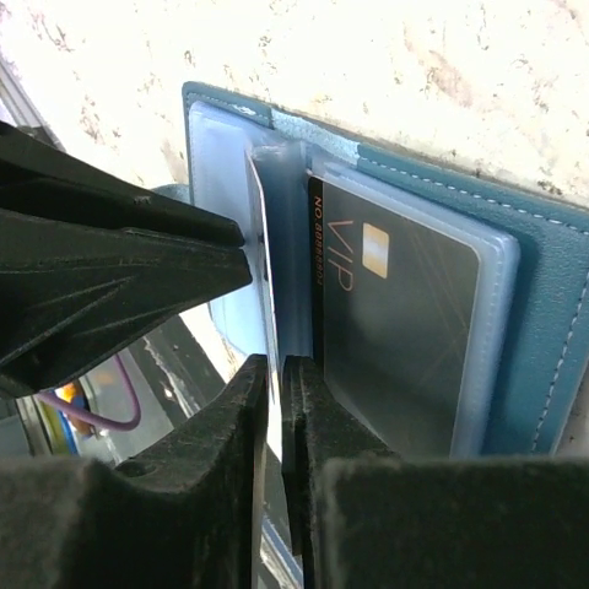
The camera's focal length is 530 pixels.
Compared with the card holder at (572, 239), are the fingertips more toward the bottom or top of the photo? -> bottom
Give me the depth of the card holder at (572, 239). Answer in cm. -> 9
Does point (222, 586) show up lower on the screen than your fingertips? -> yes
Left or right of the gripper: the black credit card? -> right
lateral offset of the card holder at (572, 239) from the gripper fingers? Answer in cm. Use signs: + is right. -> 5
